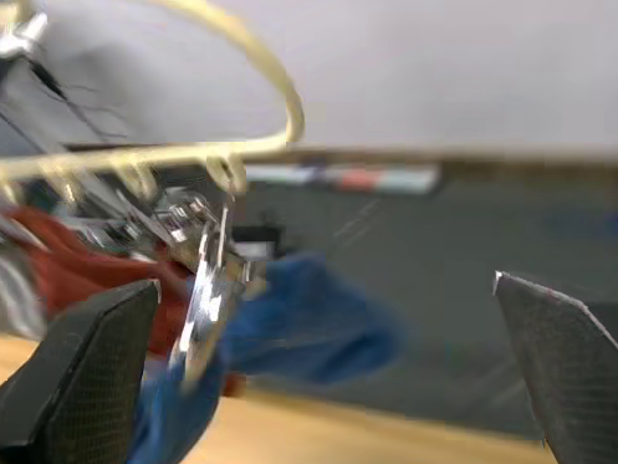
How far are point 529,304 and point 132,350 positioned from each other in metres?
0.075

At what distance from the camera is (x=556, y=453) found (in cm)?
8.4

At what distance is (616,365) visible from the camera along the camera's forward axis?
6.9cm

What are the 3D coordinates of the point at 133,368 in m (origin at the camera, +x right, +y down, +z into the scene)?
(-0.032, 0.025, 0.087)

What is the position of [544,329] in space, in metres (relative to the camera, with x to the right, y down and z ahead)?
(0.042, 0.017, 0.087)

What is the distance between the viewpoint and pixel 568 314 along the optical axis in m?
0.081

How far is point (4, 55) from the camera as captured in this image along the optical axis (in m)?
0.986

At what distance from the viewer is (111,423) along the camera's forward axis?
75mm

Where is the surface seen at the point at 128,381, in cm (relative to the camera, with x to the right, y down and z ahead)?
(-3.2, 2.7, 8.5)

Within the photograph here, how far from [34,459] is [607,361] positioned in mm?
77

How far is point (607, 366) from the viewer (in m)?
0.071

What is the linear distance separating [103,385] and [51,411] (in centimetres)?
1.4

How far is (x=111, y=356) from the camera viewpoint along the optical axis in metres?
0.076

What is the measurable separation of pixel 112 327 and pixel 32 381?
16 mm

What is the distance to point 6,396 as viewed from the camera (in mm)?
60

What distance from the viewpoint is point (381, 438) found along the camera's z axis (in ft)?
1.031
